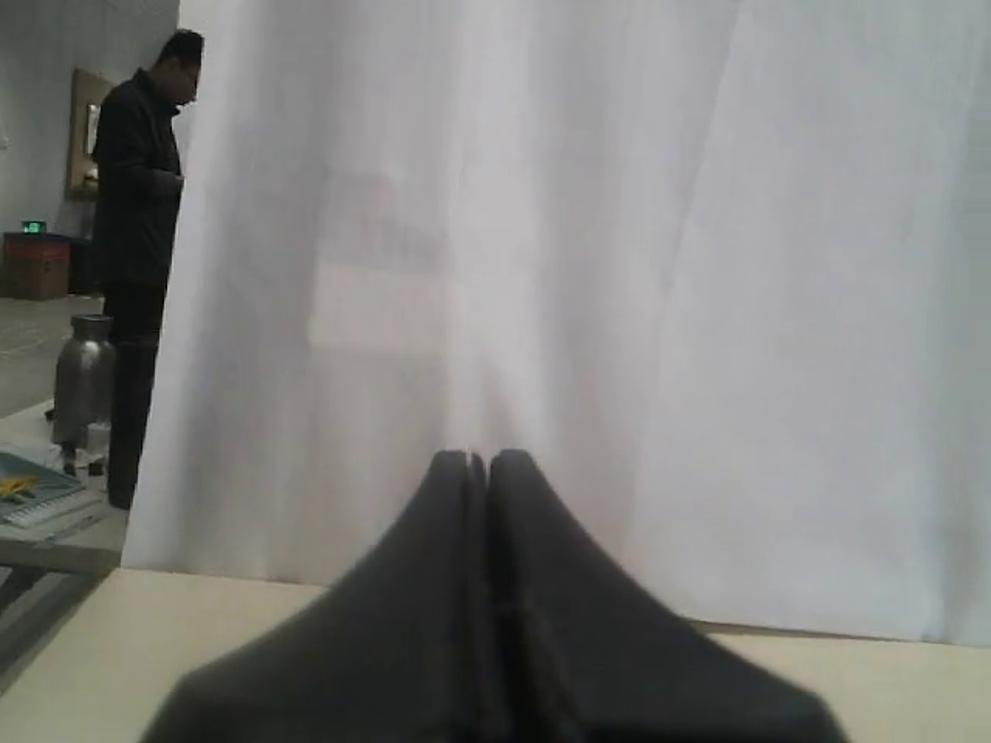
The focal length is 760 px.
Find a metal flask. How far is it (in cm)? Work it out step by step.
Position in the image: (82, 373)
Edges: (80, 448), (87, 314)
Size in pixels = √((87 - 80)² + (448 - 314)²) = 134 px
Actual size ≈ 15.7 cm
Depth = focal length · actual size / size in pixels = 760 · 15.7 / 134 = 89.0 cm
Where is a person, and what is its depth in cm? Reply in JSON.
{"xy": [144, 232], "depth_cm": 210.7}
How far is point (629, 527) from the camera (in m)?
0.66
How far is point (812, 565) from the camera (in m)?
0.68
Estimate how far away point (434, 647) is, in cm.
6.3
